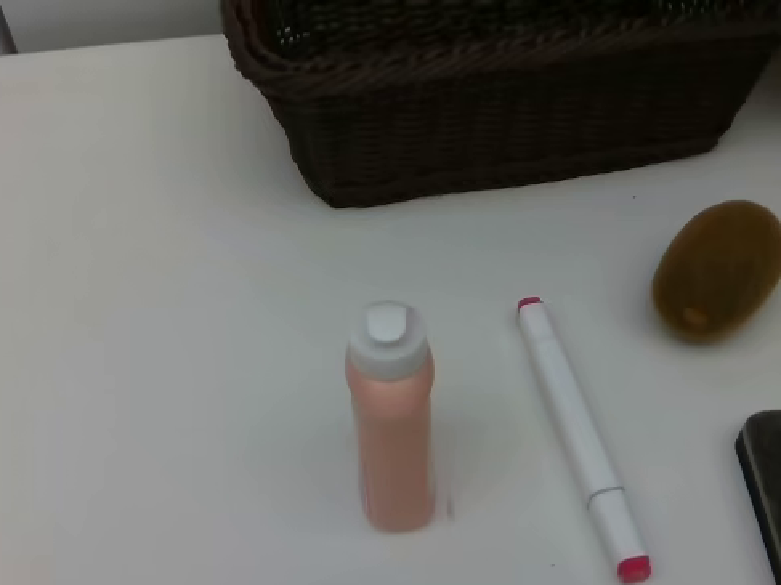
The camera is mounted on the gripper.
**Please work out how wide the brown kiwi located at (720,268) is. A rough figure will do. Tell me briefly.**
The real-world width of the brown kiwi located at (720,268) is close to 0.07 meters.

